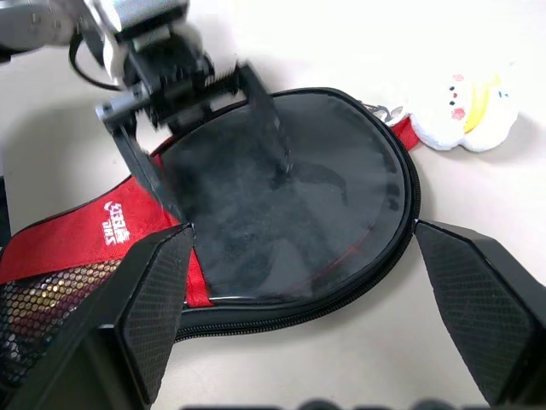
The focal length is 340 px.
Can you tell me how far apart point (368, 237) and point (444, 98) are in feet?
0.36

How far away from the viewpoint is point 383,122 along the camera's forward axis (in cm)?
23.5

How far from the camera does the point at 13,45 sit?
0.24m

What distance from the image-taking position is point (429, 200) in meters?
0.21

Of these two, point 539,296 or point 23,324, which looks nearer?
point 539,296

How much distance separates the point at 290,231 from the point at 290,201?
22 mm

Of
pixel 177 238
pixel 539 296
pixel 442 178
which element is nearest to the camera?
pixel 539 296

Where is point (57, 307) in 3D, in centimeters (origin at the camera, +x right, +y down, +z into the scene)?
(-12.6, 6.0, 19.7)

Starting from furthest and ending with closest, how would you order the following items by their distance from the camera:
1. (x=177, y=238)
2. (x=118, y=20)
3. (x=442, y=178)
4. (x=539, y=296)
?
(x=442, y=178) → (x=118, y=20) → (x=177, y=238) → (x=539, y=296)

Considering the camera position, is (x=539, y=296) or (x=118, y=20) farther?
(x=118, y=20)

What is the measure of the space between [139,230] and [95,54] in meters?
0.12

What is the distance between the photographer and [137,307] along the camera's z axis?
0.06 meters

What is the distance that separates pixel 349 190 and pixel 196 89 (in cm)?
11.4

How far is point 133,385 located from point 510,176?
9.71 inches

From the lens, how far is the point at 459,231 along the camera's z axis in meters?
0.08

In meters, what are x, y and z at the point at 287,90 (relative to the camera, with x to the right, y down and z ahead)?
(0.015, -0.097, 0.281)

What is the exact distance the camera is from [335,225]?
201mm

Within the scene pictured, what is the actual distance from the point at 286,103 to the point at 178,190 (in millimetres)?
104

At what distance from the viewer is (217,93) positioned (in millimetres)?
221

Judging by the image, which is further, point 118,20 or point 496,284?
point 118,20

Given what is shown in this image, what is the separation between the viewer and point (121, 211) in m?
0.22

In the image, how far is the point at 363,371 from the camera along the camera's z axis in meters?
0.17

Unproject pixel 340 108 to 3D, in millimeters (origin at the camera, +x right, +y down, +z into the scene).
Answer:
(53, -73, 249)
